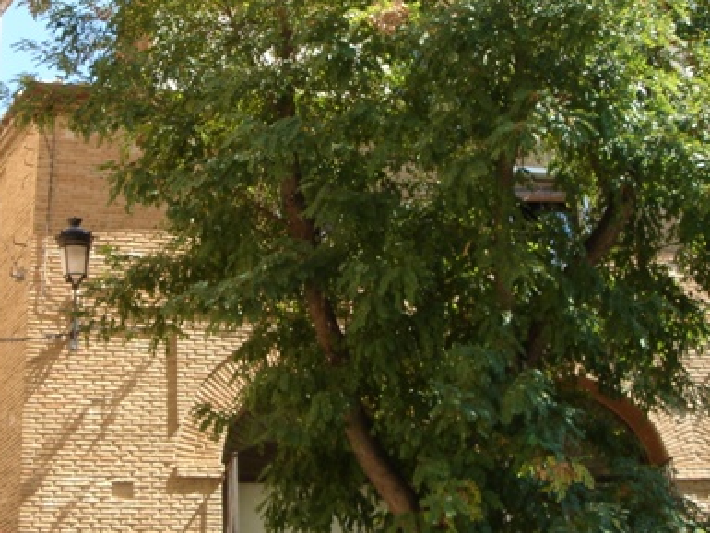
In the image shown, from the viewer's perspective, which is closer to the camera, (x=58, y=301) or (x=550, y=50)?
(x=550, y=50)

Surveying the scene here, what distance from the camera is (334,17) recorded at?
27.0 feet

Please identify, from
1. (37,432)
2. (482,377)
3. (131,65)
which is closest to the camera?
(482,377)

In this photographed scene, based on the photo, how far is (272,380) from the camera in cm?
817

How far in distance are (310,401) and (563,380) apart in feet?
6.01

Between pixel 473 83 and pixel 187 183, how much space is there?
74.4 inches

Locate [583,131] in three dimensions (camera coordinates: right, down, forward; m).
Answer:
(1.29, -0.76, 7.45)

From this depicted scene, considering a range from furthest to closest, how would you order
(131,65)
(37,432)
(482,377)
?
1. (37,432)
2. (131,65)
3. (482,377)

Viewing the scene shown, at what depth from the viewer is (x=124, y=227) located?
12.8 m

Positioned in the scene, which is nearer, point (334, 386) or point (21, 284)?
point (334, 386)

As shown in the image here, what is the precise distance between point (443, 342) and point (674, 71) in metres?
2.26

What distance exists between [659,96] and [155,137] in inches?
132

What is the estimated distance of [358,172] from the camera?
820 cm

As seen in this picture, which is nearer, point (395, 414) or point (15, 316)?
point (395, 414)

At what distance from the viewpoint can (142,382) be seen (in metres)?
12.2

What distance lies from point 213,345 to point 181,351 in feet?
1.02

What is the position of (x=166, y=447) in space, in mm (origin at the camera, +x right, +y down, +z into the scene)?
(-1747, 1680, 12028)

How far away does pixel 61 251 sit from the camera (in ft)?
40.0

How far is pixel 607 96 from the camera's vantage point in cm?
772

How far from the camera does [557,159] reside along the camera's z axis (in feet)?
26.9

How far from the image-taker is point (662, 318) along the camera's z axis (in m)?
8.32

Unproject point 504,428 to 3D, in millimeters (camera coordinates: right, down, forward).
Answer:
(858, 935, 7597)

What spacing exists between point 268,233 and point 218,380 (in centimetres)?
400
